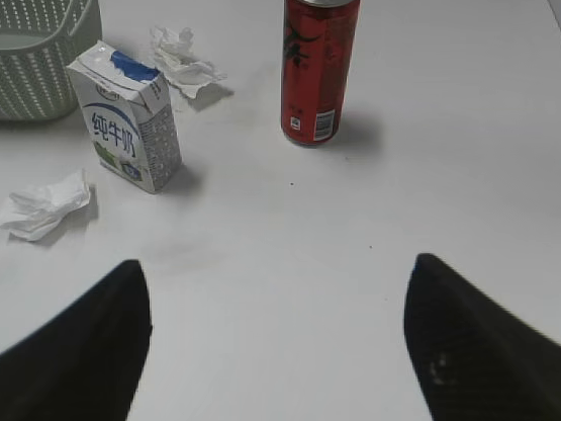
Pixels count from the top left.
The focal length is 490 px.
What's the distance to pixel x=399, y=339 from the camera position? 0.349 m.
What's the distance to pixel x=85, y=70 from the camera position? 0.358 m.
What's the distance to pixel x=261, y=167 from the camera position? 0.440 m.
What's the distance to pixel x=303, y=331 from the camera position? 0.351 m.
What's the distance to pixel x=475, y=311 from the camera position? 0.091 m.
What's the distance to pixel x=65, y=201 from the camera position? 0.395 m.
